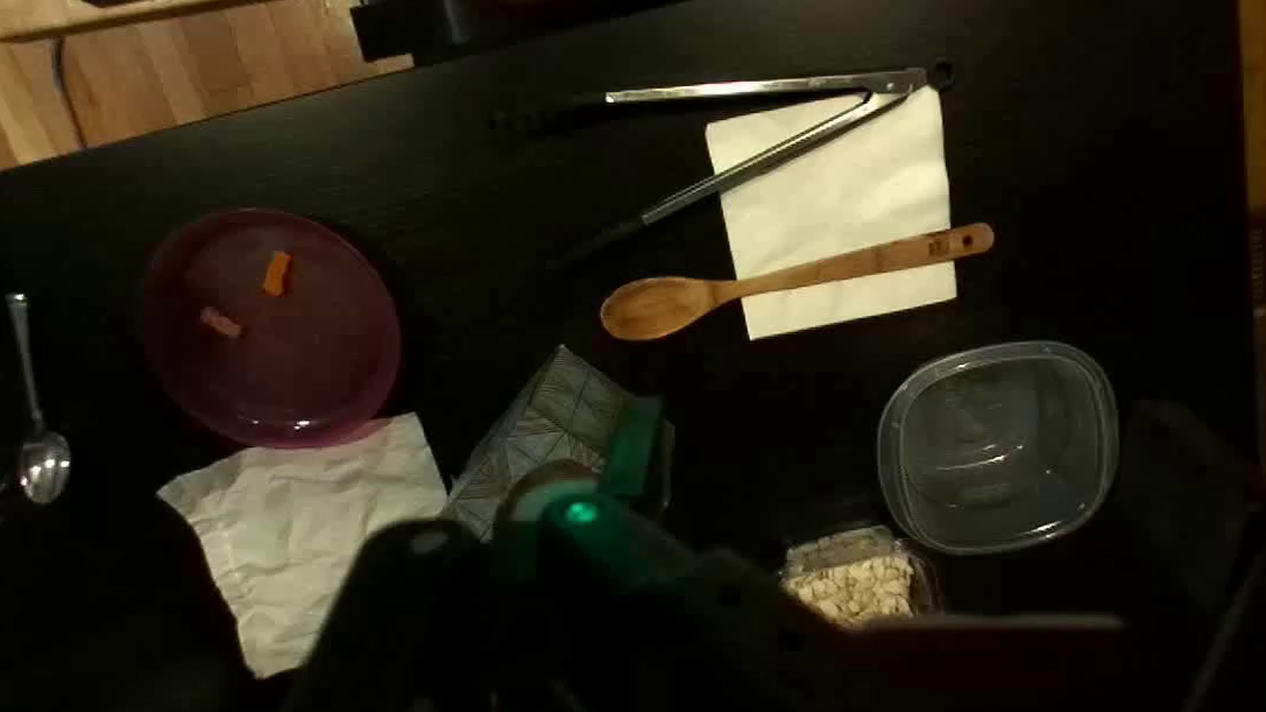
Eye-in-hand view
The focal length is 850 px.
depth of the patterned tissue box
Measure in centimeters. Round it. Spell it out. fifty-six centimetres
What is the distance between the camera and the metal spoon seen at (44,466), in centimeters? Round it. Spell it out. sixty-six centimetres
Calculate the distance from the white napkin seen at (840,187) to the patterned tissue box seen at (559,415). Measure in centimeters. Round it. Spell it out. twenty-seven centimetres
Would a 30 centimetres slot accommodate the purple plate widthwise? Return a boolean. true
